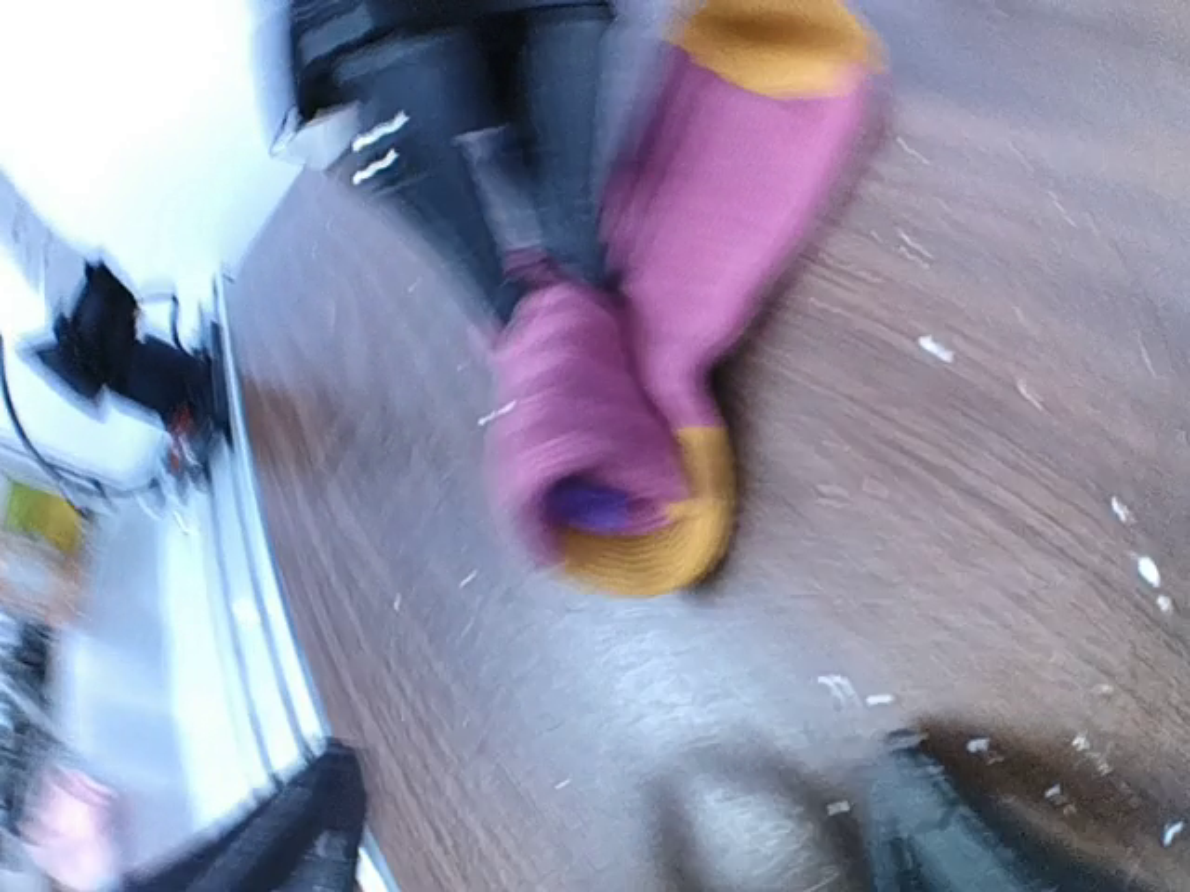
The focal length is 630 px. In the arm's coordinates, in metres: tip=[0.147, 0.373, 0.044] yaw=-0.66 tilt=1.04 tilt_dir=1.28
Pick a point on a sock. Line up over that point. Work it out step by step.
Sock: pixel (672, 316)
Where the gripper would land: (697, 774)
Gap right in the picture ≈ 0.008 m, after correcting for the viewing angle (in raw pixels, the point is left of the landing spot)
Gap up in the picture ≈ 0.105 m
Picture right, in the arm's axes = (cos(yaw), sin(yaw)) = (cos(-0.66), sin(-0.66)) = (0.790, -0.613)
Picture up, in the arm's axes = (-sin(yaw), cos(yaw)) = (0.613, 0.790)
Move = gap right × picture right + gap up × picture up = 0.008 × (0.790, -0.613) + 0.105 × (0.613, 0.790) = (0.071, 0.078) m
New position = tip + move = (0.147, 0.373) + (0.071, 0.078) = (0.218, 0.451) m
Length of the move = √(0.071² + 0.078²) = 0.105 m
Lined up to begin with (within 0.02 m)? 0.105 ≥ 0.02, so no
